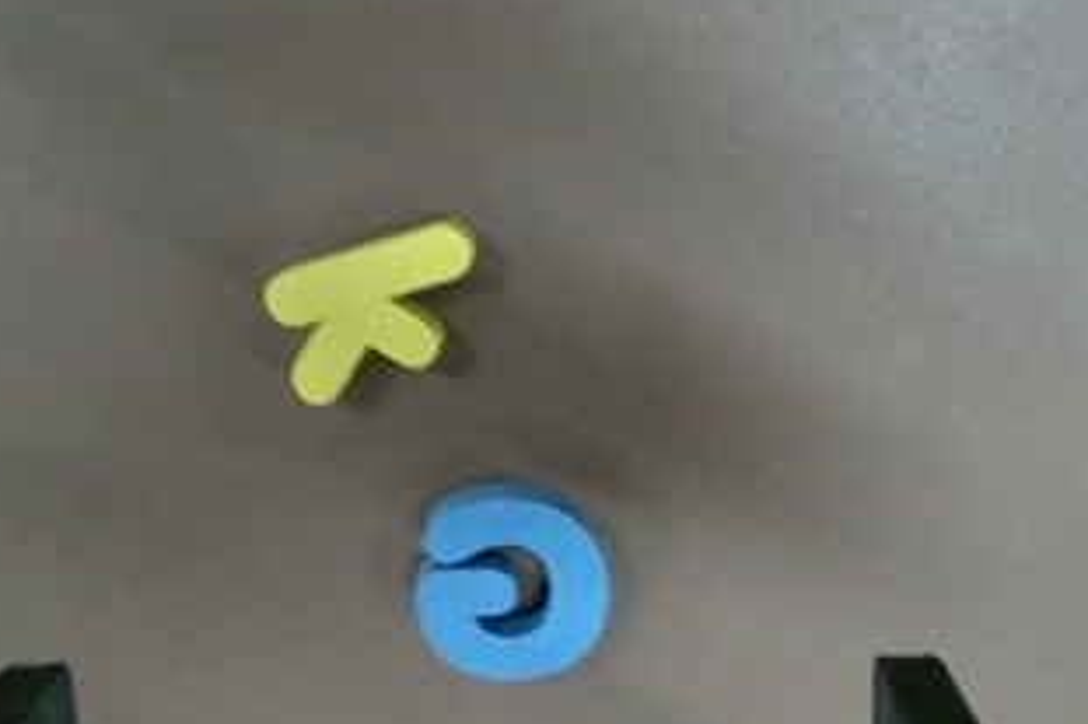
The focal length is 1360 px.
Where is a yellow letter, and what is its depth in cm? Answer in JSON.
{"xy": [372, 306], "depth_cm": 21.0}
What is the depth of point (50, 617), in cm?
22.7
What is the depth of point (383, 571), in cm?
22.4
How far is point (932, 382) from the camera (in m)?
0.216
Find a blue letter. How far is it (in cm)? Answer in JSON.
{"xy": [512, 582], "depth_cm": 21.7}
